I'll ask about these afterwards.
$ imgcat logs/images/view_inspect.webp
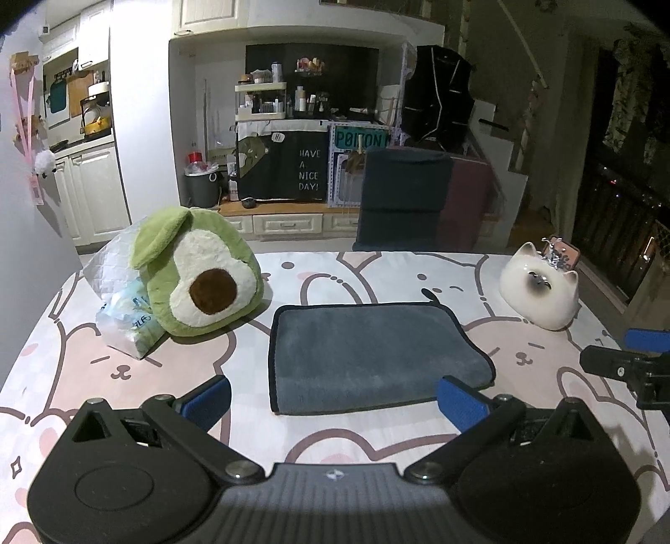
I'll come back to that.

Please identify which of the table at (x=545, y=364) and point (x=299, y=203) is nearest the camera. The table at (x=545, y=364).
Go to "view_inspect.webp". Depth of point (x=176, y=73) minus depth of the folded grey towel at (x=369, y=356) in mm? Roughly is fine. About 953 millimetres.
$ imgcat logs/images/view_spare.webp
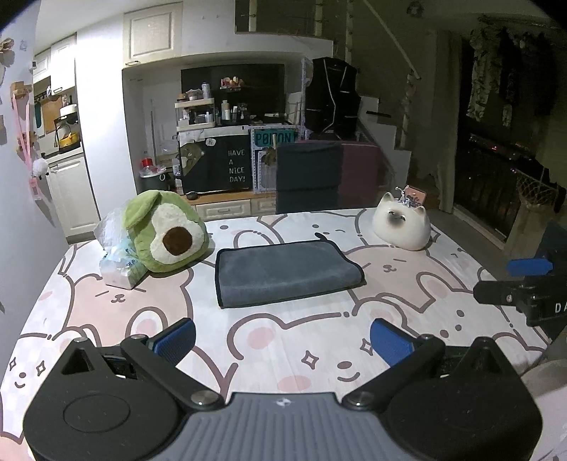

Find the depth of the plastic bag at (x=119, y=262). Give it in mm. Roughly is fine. About 475 millimetres.
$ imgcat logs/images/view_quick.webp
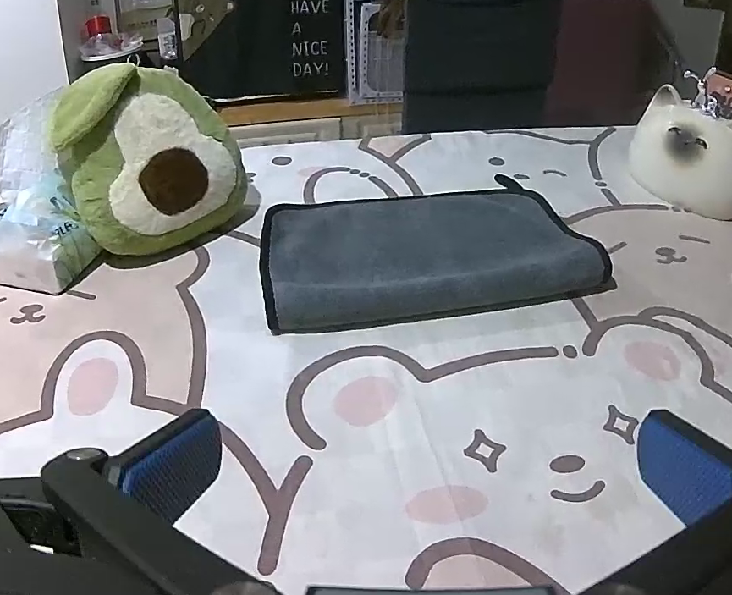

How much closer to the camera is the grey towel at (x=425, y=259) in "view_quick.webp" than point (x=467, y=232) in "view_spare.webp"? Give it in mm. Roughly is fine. 1715 millimetres.
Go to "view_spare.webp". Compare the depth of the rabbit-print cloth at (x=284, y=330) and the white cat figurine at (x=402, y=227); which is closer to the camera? The rabbit-print cloth.
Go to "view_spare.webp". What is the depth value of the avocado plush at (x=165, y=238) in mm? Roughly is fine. About 520 millimetres.
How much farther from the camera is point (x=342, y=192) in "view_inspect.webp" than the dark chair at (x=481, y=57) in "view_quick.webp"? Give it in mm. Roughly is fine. 649 millimetres.
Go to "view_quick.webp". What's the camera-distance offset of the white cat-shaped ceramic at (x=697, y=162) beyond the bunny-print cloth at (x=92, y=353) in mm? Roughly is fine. About 130 millimetres.
